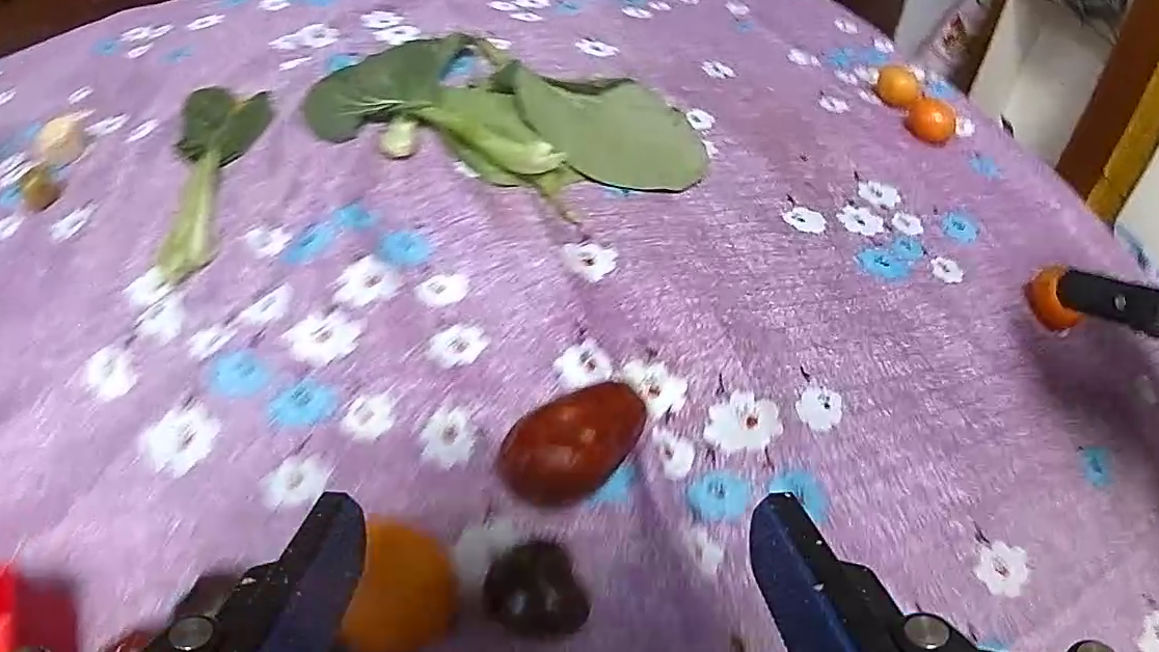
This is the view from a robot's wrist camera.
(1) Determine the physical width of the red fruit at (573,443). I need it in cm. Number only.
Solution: 2.8
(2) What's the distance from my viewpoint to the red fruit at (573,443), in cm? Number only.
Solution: 17.1
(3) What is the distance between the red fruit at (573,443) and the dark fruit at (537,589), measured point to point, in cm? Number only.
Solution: 4.1
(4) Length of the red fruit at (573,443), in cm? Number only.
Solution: 4.9
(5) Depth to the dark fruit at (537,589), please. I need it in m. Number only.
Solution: 0.150
